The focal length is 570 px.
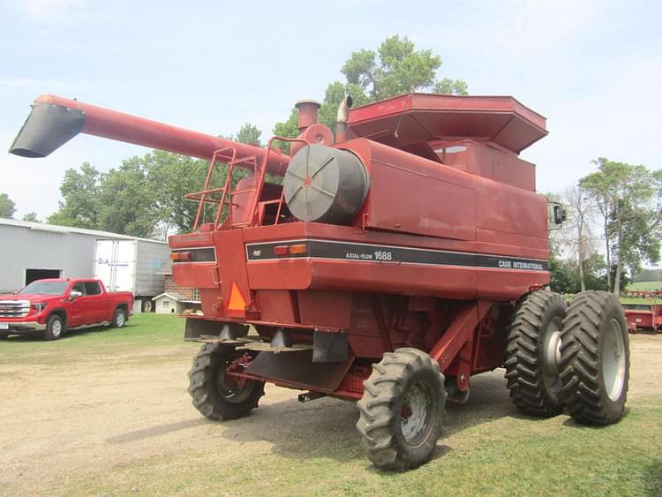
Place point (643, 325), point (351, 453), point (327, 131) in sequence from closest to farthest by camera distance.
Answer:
point (351, 453) → point (327, 131) → point (643, 325)

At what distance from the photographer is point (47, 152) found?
4715mm

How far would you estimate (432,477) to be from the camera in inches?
184

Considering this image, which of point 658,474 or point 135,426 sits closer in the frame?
point 658,474

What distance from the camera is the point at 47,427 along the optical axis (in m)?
6.60

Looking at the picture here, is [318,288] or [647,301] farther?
[647,301]

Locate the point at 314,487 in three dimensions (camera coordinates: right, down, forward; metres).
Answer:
(-0.13, 1.88, 4.46)

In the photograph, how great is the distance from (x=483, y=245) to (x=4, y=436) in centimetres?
573

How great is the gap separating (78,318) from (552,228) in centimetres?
1459

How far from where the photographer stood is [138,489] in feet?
14.8

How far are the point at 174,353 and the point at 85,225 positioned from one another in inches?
2361

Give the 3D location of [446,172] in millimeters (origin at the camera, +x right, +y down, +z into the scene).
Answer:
(1233, -813, 6074)

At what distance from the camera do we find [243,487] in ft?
14.9

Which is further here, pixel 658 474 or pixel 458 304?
pixel 458 304

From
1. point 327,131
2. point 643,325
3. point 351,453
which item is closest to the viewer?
point 351,453

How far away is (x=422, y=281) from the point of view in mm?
5590

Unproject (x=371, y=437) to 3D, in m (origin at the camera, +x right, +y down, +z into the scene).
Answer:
(0.33, 1.56, 4.68)

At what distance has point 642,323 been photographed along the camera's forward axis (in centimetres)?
1822

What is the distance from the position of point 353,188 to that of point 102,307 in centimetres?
1624

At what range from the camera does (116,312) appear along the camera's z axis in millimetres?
19719

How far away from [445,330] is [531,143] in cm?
321

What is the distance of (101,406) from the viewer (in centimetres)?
774

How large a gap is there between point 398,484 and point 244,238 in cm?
250
